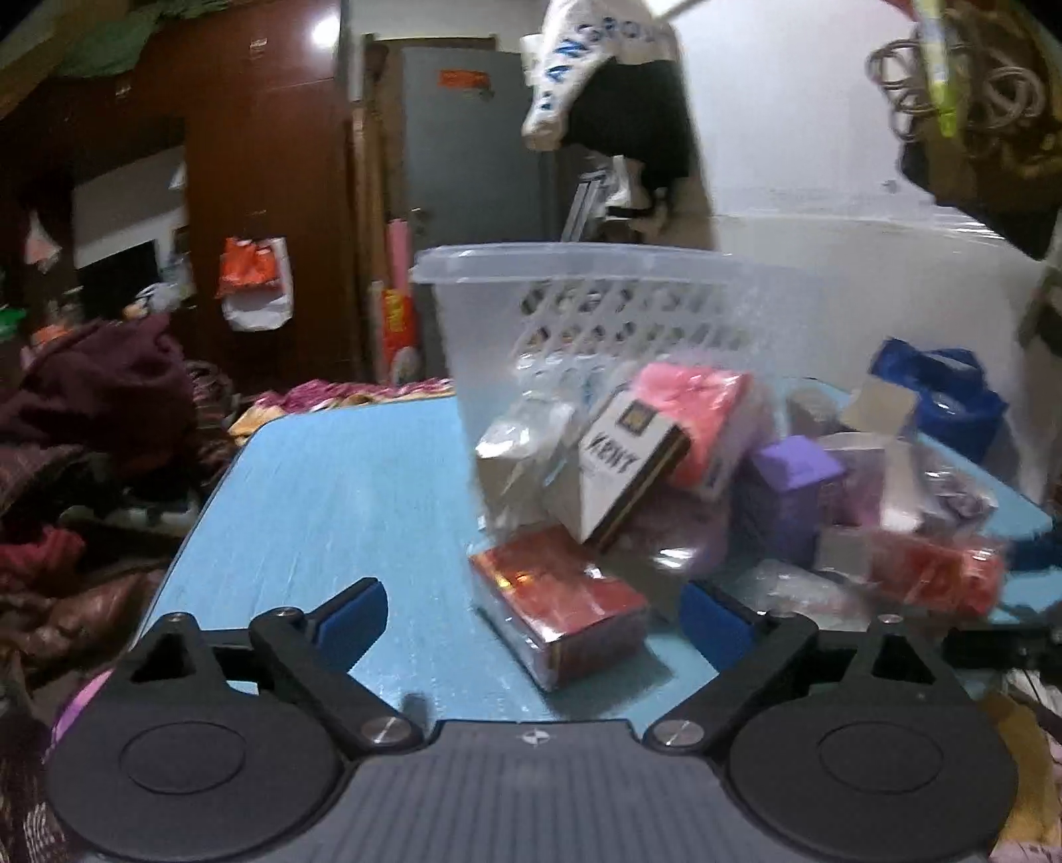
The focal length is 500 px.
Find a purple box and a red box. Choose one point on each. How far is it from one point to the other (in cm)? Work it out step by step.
Purple box: pixel (786, 493), depth ≈ 18.2 cm
Red box: pixel (563, 603), depth ≈ 15.8 cm
Gap across the image ≈ 9.9 cm
Depth gap = 18.2 - 15.8 = 2.4 cm
Distance = √(gap across the image² + depth gap²) = √(9.9² + 2.4²) = 10.2 cm
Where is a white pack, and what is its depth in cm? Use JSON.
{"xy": [621, 467], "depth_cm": 18.1}
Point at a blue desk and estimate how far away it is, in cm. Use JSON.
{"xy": [346, 503], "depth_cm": 26.5}
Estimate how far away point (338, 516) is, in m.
0.255
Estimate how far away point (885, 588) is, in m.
0.137
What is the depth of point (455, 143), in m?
2.152
